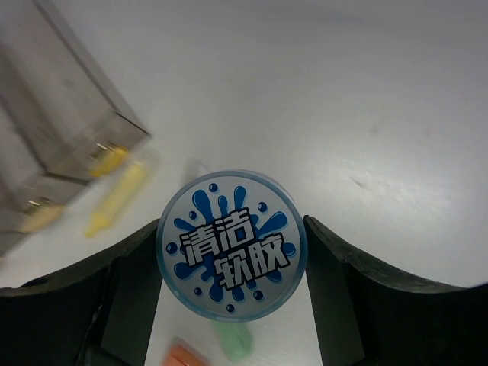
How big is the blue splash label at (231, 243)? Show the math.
Physical size: about 5.9 cm
Edges: (231, 171), (231, 320)
Size in the image = 320 - 171 = 149 px
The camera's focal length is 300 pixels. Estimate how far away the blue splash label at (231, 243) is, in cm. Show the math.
Depth = focal length * physical size / size in the image = 300 * 5.9 / 149 = 11.9 cm
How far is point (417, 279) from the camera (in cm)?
7.4
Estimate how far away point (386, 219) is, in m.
0.267
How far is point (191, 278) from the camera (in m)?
0.119
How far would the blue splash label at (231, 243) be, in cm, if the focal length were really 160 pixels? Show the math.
Depth = focal length * physical size / size in the image = 160 * 5.9 / 149 = 6.3 cm
